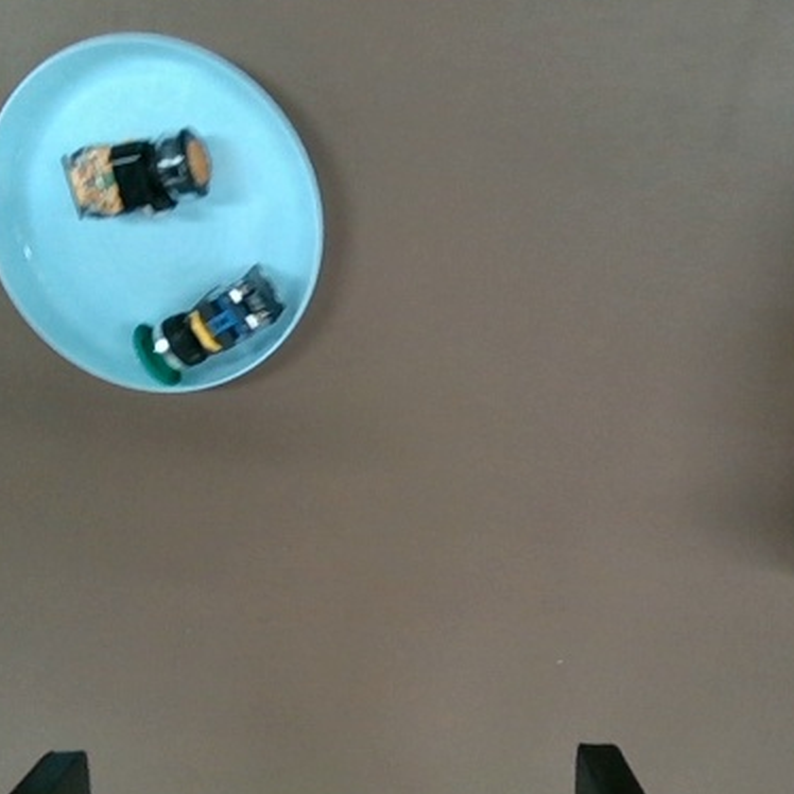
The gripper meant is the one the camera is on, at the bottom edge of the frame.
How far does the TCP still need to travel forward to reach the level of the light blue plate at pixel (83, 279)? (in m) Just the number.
0.310
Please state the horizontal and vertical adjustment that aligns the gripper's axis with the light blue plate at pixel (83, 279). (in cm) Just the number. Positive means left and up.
16.3, 13.3
